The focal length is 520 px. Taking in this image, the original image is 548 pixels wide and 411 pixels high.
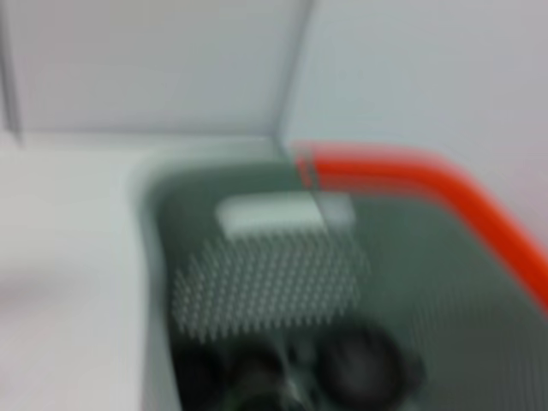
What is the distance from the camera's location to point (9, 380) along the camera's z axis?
38.3 cm

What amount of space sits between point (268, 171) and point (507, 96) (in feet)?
0.674

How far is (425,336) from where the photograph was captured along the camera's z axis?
441 millimetres

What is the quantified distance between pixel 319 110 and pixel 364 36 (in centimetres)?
11.5

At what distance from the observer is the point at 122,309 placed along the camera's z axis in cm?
44.7

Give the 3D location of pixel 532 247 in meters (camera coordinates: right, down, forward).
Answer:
(0.166, 0.026, 0.345)

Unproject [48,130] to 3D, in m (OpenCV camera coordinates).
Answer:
(-0.260, -0.087, 0.590)

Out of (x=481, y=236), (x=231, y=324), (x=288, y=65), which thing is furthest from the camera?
(x=288, y=65)

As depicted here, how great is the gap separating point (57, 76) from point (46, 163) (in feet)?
0.323

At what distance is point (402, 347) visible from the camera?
0.435 metres

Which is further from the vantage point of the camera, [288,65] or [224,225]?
[288,65]

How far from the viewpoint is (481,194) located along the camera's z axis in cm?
37.2

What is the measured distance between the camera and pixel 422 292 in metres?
0.434

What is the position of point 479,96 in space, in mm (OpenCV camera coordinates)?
(167, -93, 435)

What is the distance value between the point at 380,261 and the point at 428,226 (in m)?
0.064

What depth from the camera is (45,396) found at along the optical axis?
1.250 ft

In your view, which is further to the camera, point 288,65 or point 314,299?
point 288,65

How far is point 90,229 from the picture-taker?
0.501m

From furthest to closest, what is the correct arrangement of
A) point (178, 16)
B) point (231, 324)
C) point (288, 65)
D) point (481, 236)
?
1. point (288, 65)
2. point (178, 16)
3. point (231, 324)
4. point (481, 236)

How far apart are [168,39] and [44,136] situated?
17.4cm

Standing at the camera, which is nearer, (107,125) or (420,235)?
(420,235)

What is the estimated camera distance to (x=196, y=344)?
1.394 ft
